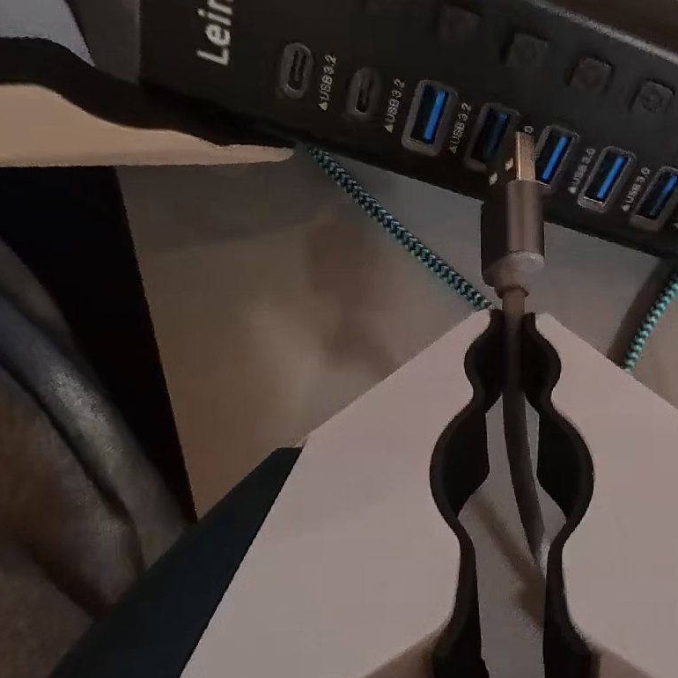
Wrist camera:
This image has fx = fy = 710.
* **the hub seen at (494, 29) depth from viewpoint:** 5 in
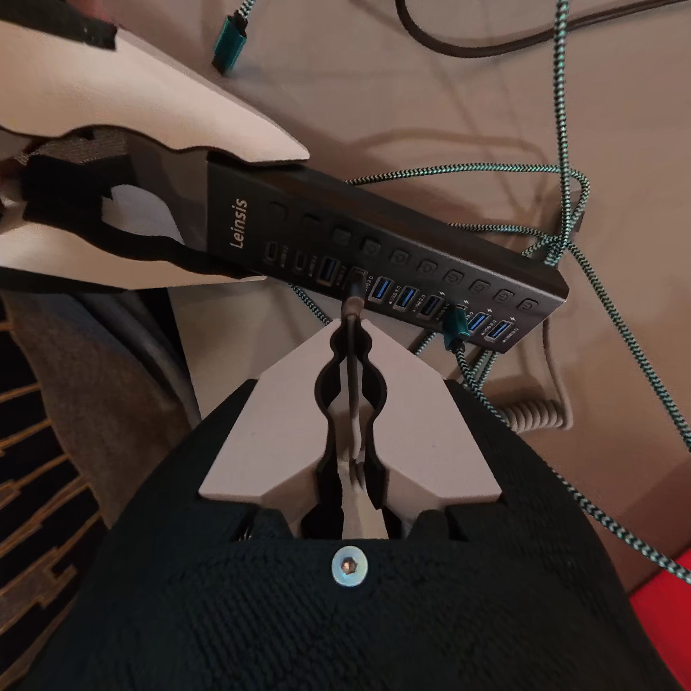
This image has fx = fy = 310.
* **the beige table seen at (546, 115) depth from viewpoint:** 7 in
